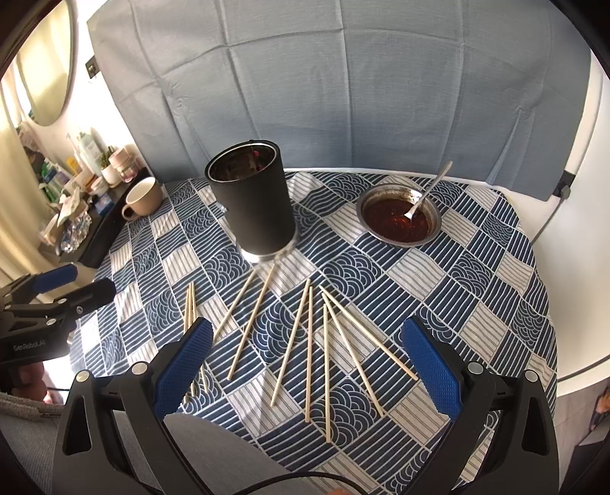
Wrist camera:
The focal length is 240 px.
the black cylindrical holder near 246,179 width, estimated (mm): 95
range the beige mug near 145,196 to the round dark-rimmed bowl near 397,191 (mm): 563
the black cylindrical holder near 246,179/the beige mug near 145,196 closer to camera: black cylindrical holder
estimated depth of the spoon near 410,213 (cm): 37.6
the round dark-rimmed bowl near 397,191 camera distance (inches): 15.8
